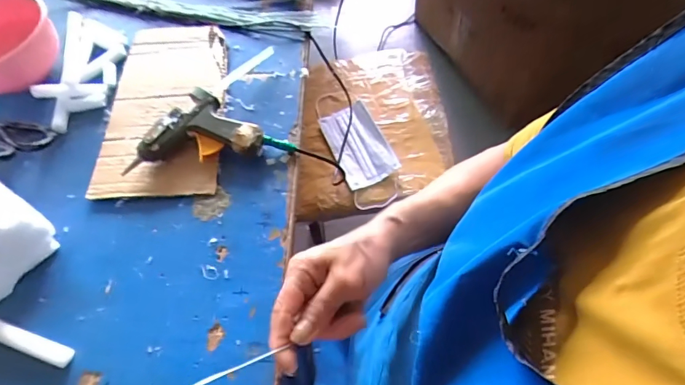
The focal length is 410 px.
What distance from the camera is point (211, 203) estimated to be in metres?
0.460

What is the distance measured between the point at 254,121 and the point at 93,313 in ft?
0.900

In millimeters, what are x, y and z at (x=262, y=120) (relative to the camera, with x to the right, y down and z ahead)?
(-100, -91, 517)

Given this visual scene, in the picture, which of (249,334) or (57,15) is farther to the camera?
(57,15)

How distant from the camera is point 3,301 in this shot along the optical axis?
418mm

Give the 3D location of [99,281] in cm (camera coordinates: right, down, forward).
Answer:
(-25.1, 9.2, 42.5)

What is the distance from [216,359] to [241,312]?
0.153 feet

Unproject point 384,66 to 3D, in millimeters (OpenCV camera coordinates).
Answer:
(82, -247, 809)

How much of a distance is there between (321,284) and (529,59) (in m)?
1.041

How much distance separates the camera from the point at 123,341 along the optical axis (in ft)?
1.304

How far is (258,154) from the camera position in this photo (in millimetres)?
484

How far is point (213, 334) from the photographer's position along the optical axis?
0.395m

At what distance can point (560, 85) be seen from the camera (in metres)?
1.189

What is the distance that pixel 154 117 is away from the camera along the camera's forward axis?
0.518m

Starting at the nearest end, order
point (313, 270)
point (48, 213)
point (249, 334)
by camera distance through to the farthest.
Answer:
point (313, 270)
point (249, 334)
point (48, 213)

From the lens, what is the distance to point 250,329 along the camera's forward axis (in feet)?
1.289

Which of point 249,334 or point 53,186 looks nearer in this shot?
point 249,334

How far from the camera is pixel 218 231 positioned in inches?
17.47

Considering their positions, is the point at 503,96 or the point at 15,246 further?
the point at 503,96

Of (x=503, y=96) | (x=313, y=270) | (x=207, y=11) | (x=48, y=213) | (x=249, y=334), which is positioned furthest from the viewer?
(x=503, y=96)

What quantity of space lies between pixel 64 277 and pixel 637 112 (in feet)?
1.698

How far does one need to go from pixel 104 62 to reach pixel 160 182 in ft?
0.761

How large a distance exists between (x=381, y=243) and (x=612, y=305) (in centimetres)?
16.9
